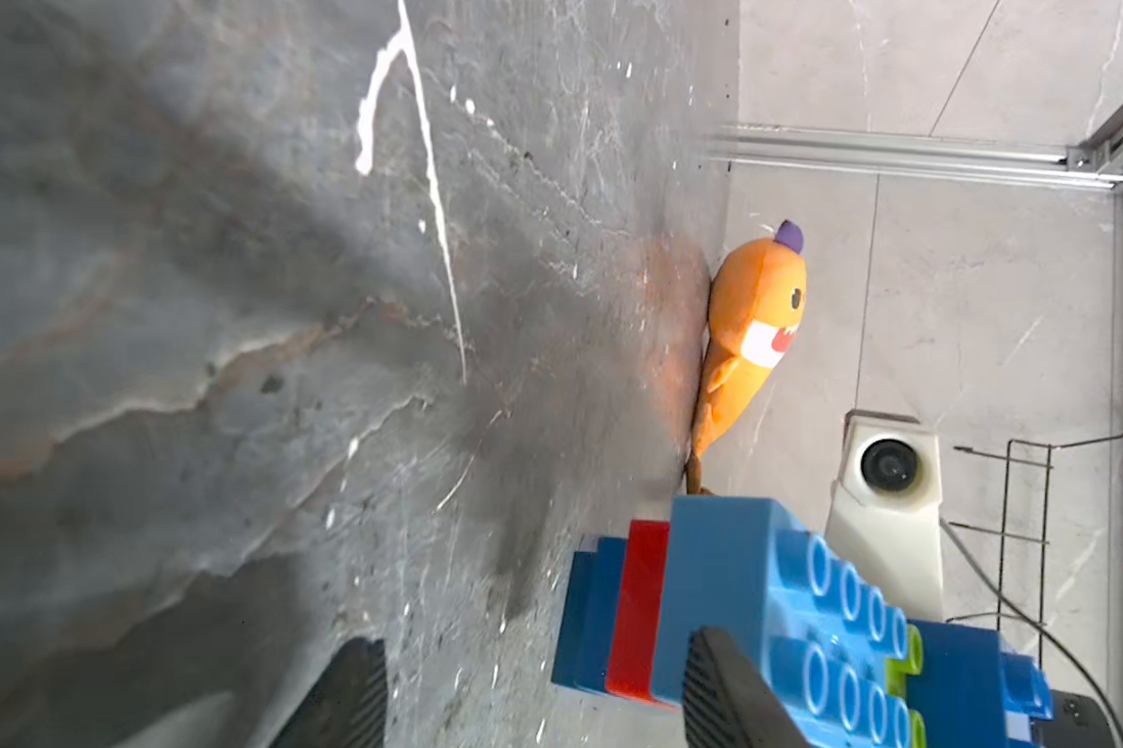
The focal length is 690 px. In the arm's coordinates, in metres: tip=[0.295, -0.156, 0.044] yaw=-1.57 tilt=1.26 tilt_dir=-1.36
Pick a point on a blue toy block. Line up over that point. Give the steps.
Blue toy block: pixel (778, 633)
Spot straight below the gripper: (338, 629)
Error right in the image ~ 0.050 m
Error up in the image ~ -0.023 m
Image right, in the arm's axes = (cos(yaw), sin(yaw)) = (cos(-1.57), sin(-1.57)) = (0.001, -1.000)
Image up, in the arm's axes = (-sin(yaw), cos(yaw)) = (1.000, 0.001)
Move = error right * image right + error up * image up = 0.050 * (0.001, -1.000) + (-0.023) * (1.000, 0.001) = (-0.023, -0.050) m
Target = tip + move = (0.295, -0.156) + (-0.023, -0.050) = (0.272, -0.206) m
Length of the move = sqrt((-0.023)**2 + (-0.050)**2) = 0.055 m
Already lined up (within 0.02 m)? 0.055 >= 0.02, so no
